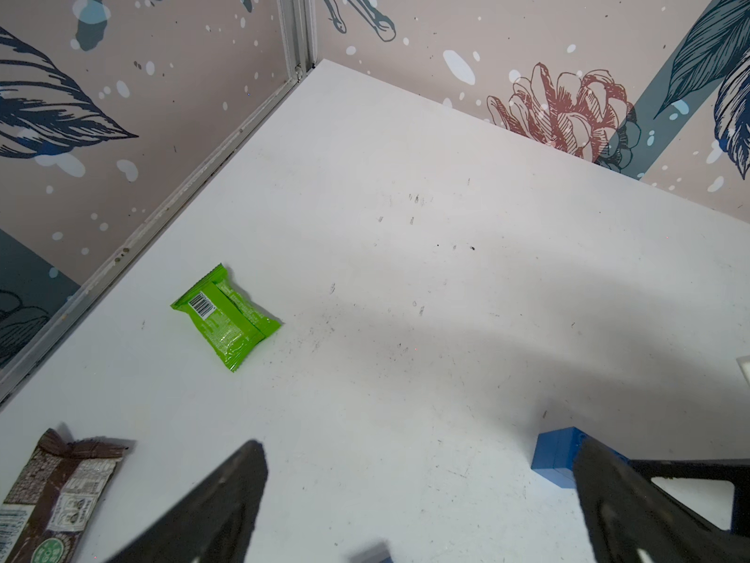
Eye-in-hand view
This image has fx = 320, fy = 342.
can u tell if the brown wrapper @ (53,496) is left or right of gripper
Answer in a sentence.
From the hand's current position, the brown wrapper @ (53,496) is to the left.

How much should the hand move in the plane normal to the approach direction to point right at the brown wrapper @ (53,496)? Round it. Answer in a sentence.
In the gripper frame, pointing the fingers straight at the brown wrapper @ (53,496) calls for a shift of 24 centimetres to the left and 13 centimetres down.

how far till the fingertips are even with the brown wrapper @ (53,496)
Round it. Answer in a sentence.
In the pointing direction, the distance still to close between the jaws and the brown wrapper @ (53,496) is 6 centimetres.

